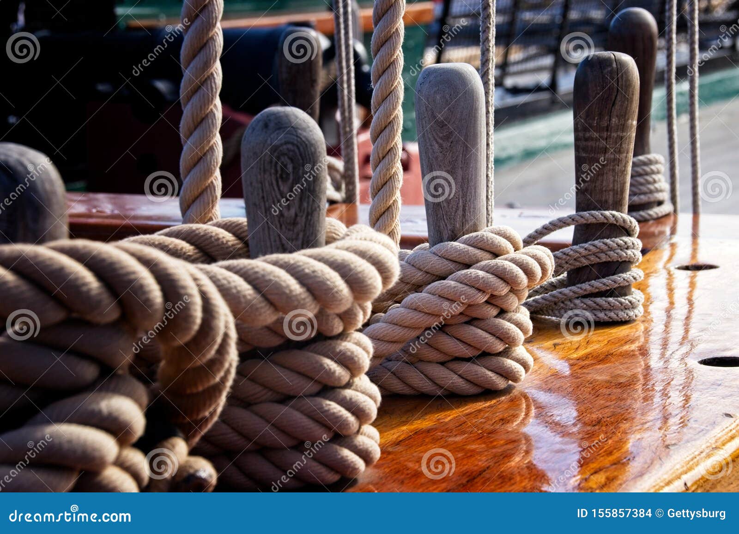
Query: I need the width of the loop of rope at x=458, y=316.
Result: 111 mm.
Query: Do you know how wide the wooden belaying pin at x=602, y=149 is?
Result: 40 mm.
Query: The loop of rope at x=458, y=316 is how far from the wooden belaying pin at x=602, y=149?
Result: 196 mm.
